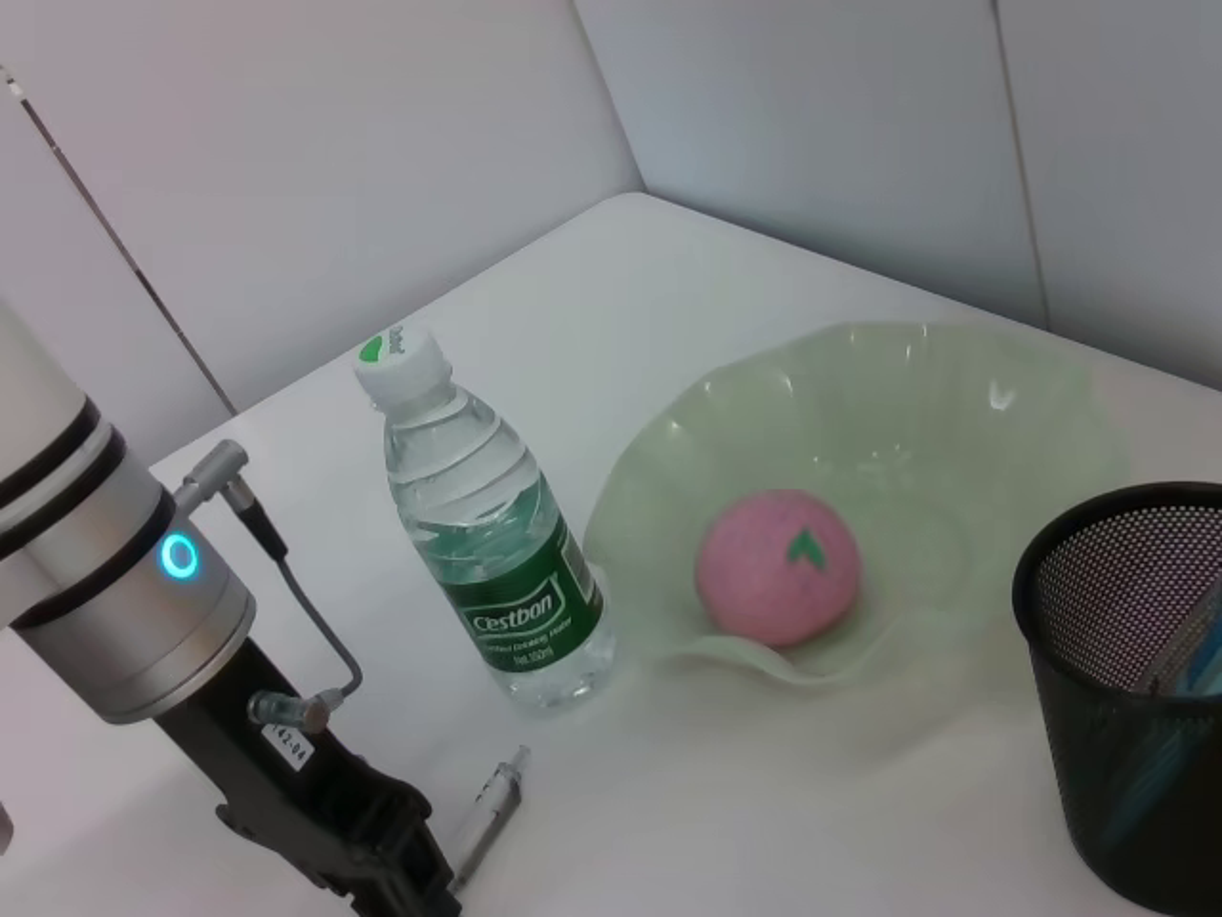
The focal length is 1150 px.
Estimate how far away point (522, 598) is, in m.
0.46
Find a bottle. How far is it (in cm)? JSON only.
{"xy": [487, 541], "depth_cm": 45.0}
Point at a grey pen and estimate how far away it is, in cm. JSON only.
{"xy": [487, 812], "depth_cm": 46.1}
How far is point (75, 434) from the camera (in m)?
0.33
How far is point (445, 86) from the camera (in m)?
0.86
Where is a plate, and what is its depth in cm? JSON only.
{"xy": [917, 449], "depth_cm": 54.1}
